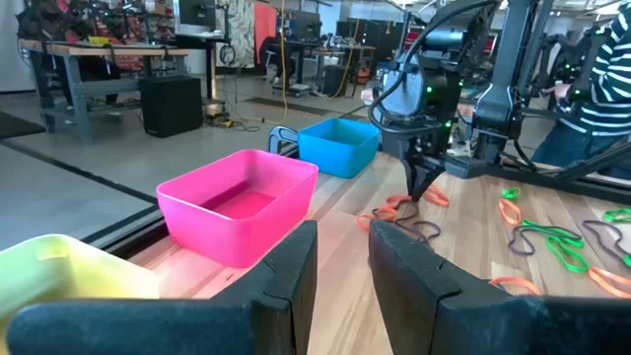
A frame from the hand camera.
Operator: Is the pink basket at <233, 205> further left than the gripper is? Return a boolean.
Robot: True
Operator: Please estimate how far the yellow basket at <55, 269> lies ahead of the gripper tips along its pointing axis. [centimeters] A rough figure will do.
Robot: 11 cm
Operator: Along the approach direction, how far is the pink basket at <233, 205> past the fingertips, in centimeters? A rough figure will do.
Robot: 32 cm
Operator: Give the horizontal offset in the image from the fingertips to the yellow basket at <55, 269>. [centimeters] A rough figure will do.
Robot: Left 22 cm
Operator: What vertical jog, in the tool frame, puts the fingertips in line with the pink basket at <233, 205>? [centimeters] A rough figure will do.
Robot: Down 13 cm
